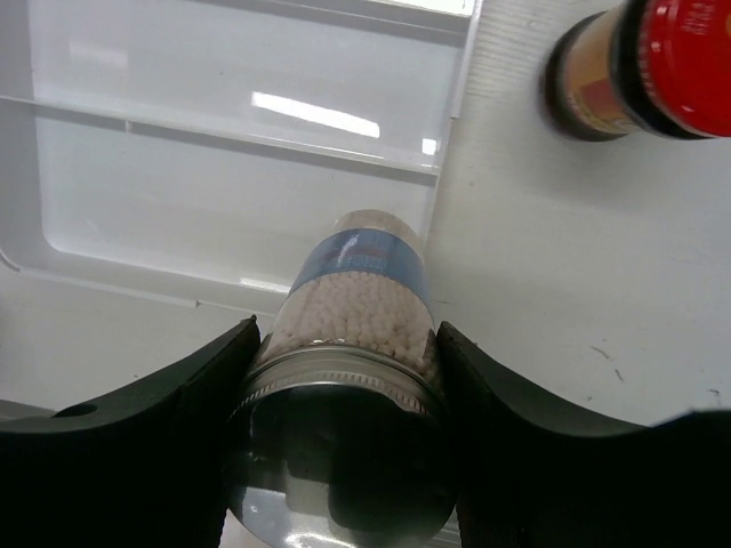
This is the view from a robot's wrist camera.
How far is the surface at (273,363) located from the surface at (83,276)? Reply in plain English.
About 25 centimetres apart.

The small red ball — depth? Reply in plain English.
The camera can't see the small red ball from here.

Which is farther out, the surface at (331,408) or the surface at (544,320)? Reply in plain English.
It's the surface at (544,320).

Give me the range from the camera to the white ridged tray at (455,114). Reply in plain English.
24 centimetres, roughly.

